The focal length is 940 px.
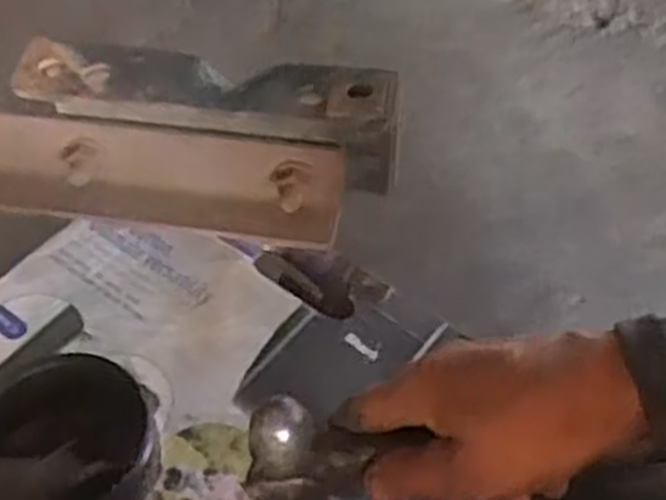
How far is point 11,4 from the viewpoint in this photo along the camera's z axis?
141.0 centimetres

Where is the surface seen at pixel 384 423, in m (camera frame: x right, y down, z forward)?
(0.024, 0.082, 0.450)

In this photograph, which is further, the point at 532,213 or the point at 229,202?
the point at 532,213

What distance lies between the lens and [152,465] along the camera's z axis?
0.537m

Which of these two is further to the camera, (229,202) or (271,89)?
(229,202)

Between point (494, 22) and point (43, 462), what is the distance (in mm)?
794

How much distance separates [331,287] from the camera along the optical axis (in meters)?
0.630

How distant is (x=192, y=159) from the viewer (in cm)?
44.3

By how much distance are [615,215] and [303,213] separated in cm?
64.9

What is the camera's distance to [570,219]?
100.8 cm

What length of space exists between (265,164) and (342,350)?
0.192m

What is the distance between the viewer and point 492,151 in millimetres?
1055

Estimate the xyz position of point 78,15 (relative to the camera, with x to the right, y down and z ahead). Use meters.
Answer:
(-0.371, -0.342, 1.352)

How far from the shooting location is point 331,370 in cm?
58.7

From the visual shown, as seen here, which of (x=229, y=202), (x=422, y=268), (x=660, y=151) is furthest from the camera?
(x=660, y=151)

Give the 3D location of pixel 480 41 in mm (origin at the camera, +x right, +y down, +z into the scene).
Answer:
(186, -263, 1186)

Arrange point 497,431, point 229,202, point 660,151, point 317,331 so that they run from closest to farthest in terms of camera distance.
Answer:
1. point 497,431
2. point 229,202
3. point 317,331
4. point 660,151

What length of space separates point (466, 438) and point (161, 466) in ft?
0.663

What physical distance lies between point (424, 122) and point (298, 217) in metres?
0.654

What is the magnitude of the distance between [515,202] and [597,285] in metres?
0.126

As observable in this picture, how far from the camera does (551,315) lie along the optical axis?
0.934m

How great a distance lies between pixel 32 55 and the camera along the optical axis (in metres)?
0.397

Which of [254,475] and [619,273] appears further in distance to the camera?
[619,273]
